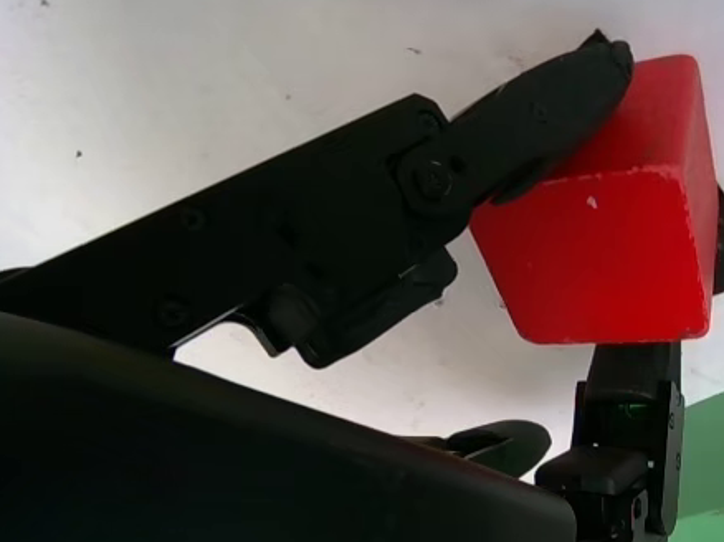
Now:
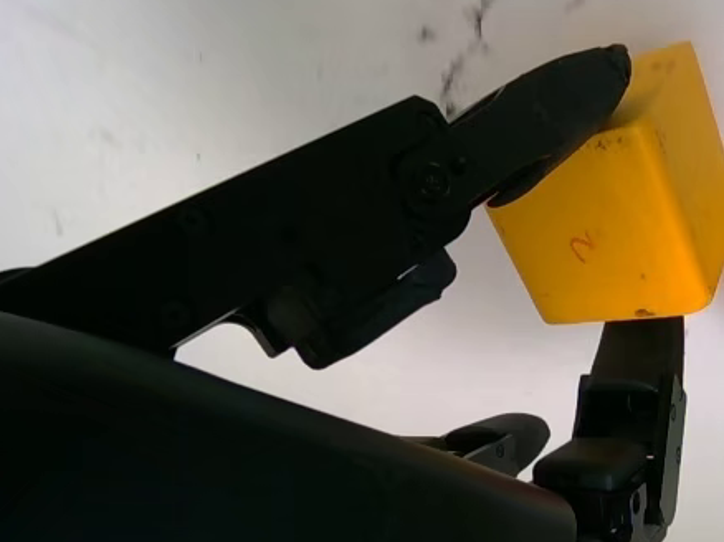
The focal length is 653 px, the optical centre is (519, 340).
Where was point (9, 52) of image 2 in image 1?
out of view
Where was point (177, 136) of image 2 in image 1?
out of view
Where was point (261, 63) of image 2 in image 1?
out of view
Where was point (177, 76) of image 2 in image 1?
out of view
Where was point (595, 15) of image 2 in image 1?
out of view
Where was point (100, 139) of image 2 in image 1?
out of view
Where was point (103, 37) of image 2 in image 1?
out of view
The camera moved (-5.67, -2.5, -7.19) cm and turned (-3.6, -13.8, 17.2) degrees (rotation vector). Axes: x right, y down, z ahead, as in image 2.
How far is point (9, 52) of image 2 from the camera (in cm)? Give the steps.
In image 1: out of view, so can't triangulate
Depth by eye ≈ 22.5 cm
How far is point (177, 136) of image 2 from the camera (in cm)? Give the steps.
In image 1: out of view, so can't triangulate
Depth by eye ≈ 24.7 cm
